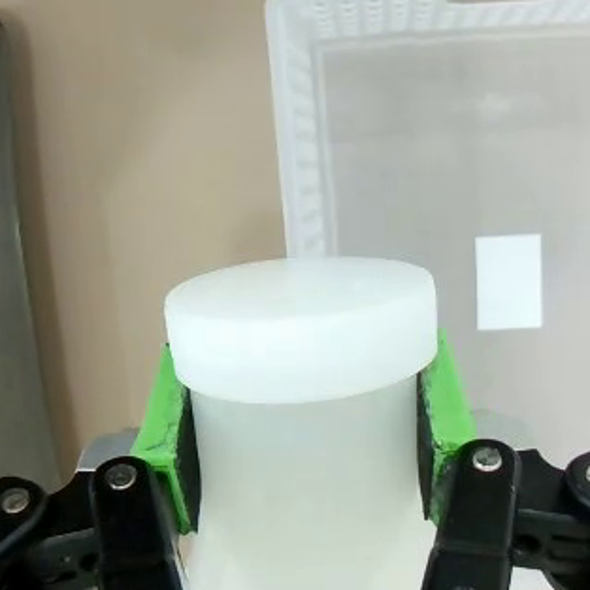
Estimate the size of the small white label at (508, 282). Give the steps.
Real span ≈ 5.1 cm
Endpoints: (508, 236), (508, 328)
Apparent span = 328 - 236 = 92 px
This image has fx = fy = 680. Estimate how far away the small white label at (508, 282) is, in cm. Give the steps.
Depth = focal length × real span / apparent span = 680 × 5.1 / 92 = 37.7 cm
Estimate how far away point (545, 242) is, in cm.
35.2
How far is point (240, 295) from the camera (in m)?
0.13
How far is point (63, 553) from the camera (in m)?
0.10
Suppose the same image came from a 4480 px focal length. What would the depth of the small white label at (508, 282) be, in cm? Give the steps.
Depth = focal length × real span / apparent span = 4480 × 5.1 / 92 = 248.3 cm
